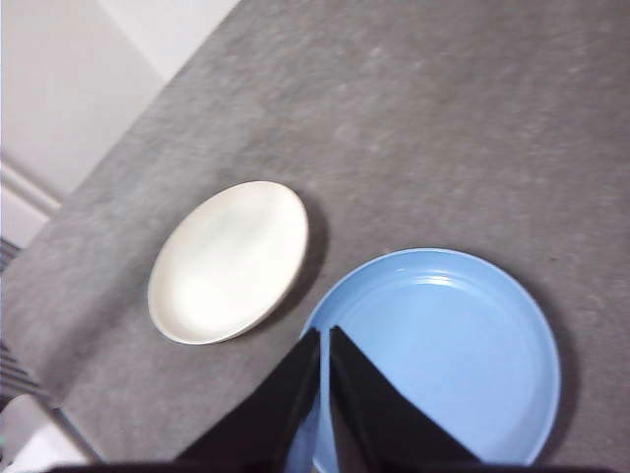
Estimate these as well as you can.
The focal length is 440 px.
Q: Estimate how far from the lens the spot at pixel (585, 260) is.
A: 346 millimetres.
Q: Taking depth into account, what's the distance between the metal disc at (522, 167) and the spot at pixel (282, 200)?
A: Metal disc not visible.
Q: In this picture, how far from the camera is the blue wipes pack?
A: No blue wipes pack in this image.
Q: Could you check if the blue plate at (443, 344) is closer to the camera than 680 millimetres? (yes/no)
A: Yes.
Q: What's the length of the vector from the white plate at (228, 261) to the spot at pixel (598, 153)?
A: 381 millimetres.
